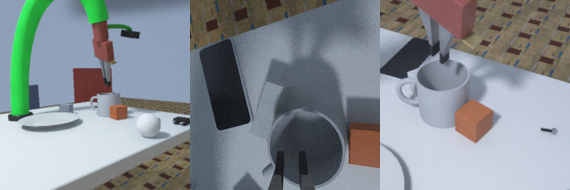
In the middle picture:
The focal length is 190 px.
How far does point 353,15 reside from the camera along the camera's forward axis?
0.262m

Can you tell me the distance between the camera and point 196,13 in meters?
1.168

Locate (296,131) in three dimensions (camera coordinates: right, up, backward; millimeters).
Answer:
(18, -56, -291)

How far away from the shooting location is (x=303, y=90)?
0.950ft

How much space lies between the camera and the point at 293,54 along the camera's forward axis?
11.57 inches

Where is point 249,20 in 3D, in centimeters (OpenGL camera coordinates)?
(-19.4, 41.3, -104.6)

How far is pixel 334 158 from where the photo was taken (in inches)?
10.11

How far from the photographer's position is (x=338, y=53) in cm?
27.1

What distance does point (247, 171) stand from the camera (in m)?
0.327

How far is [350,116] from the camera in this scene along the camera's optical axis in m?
0.267

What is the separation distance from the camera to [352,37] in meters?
0.263
